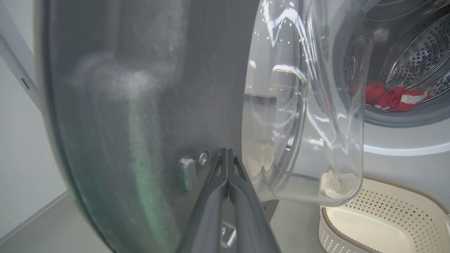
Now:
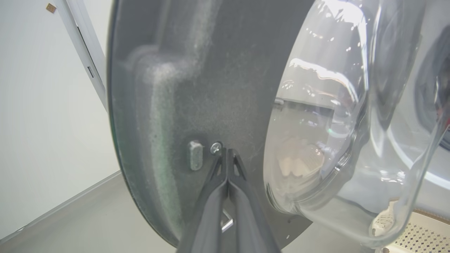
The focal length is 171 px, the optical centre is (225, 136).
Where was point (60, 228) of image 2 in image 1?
out of view
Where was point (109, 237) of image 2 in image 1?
out of view
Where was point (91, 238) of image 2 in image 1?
out of view
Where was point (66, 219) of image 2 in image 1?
out of view
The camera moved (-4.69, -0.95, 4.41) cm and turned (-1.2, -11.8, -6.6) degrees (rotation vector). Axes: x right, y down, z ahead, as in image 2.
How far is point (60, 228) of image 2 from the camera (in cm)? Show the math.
In image 1: out of view, so can't triangulate
Depth ≈ 61.1 cm
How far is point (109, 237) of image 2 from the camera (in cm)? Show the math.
In image 1: out of view, so can't triangulate
Depth ≈ 56.6 cm
